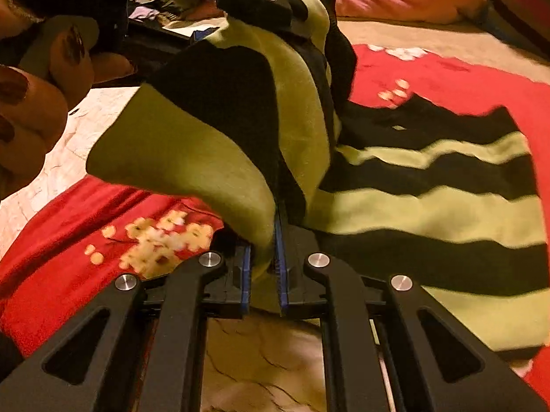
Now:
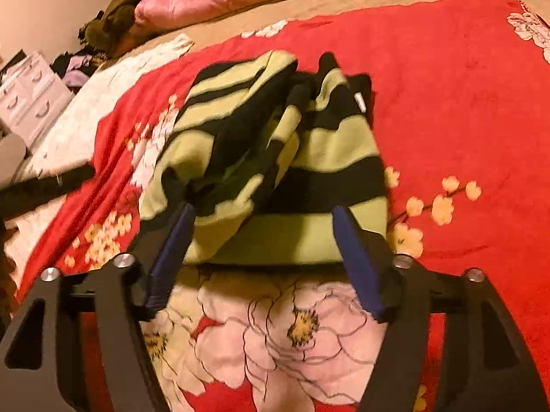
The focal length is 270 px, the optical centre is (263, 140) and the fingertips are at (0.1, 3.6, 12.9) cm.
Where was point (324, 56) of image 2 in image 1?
[497, 109]
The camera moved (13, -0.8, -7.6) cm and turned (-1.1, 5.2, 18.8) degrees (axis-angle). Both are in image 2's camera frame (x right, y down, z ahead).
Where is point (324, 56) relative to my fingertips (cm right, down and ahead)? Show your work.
In image 1: (497, 109)
Lens distortion: too large to triangulate
Depth by eye ≈ 28.6 cm
Right of the camera ≈ 6.8 cm
Down from the camera ≈ -9.4 cm
Offset = (right, down, depth) - fingertips = (6.8, -9.4, 28.6) - (0.1, 3.6, 12.9) = (6.7, -13.0, 15.7) cm
If I closed now, would that point be between the fingertips? no
